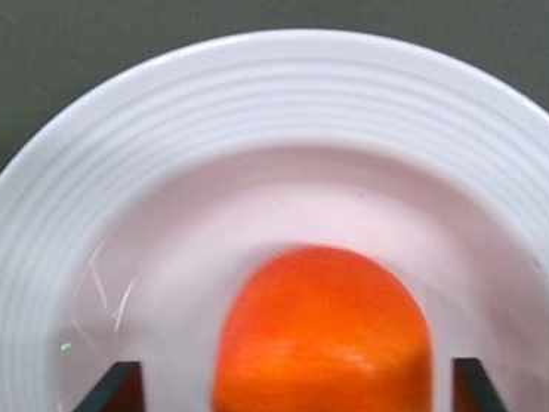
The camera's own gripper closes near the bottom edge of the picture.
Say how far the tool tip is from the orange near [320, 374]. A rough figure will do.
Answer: approx. 4 cm
